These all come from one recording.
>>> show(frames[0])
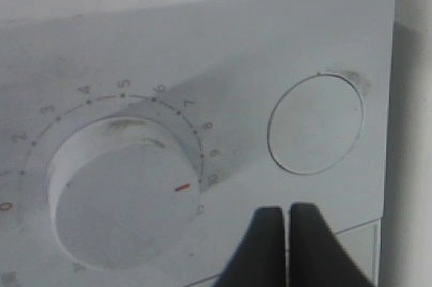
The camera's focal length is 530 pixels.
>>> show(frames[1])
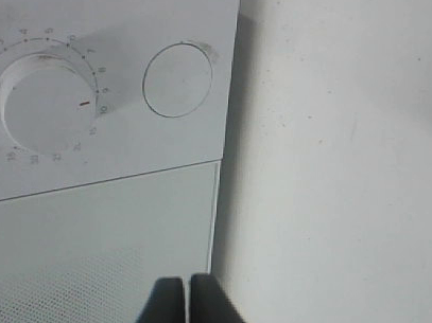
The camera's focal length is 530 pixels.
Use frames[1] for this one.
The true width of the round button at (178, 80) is 3 cm.
